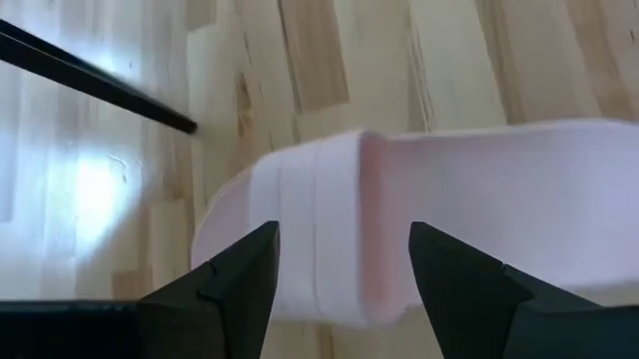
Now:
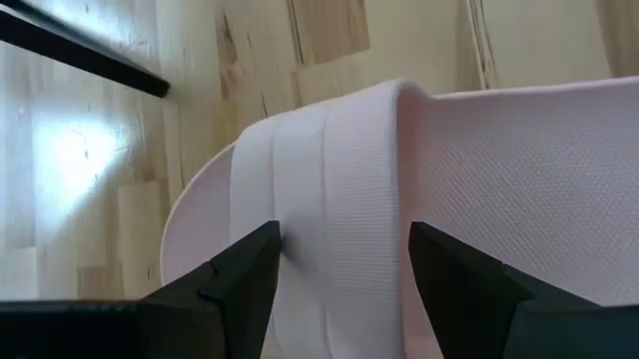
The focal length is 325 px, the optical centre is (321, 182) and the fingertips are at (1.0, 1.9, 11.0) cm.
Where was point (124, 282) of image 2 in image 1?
[153, 282]
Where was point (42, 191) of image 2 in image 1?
[83, 209]
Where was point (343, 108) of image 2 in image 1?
[329, 146]
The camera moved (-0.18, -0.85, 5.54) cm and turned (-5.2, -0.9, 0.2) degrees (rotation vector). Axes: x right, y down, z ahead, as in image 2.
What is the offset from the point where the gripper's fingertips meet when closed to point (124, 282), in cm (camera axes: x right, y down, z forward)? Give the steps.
Same point in image 1: (153, 282)
Lens distortion: small
With the camera's turn undone = (153, 282) rotated by (5.2, 0.9, -0.2) degrees = (164, 250)
Disparity in x = 164 - 124 = 40 px
Pixels from centre = 164 - 321 = -157 px
Depth = (focal length × move right - pixels from centre × move ahead) / disparity = (325 × (-0.18) - (-157) × 5.54) / 40 = (-58.5 - (-869.78)) / 40 = 811.28 / 40 = 20.3 cm
Right of the camera ≈ -12.5 cm
Down from the camera ≈ 6.4 cm
Offset = (right, down, depth) - fingertips = (-12.5, 6.4, 20.3) - (1.0, 1.9, 11.0) = (-13.5, 4.5, 9.3) cm
Would the fingertips close on that exact spot? no
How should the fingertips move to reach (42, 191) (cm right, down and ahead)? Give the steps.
Same point in image 1: (83, 209)
Lens distortion: small
With the camera's turn undone = (83, 209) rotated by (5.2, 0.9, -0.2) degrees = (92, 180)
Disparity in x = 92 - 42 = 50 px
Pixels from centre = 92 - 321 = -229 px
Depth = (focal length × move right - pixels from centre × move ahead) / disparity = (325 × (-0.18) - (-229) × 5.54) / 50 = (-58.5 - (-1268.66)) / 50 = 1210.16 / 50 = 24.2 cm
Right of the camera ≈ -21.1 cm
Down from the camera ≈ 0.7 cm
Offset = (right, down, depth) - fingertips = (-21.1, 0.7, 24.2) - (1.0, 1.9, 11.0) = (-22.1, -1.2, 13.2) cm
Would the fingertips close on that exact spot? no
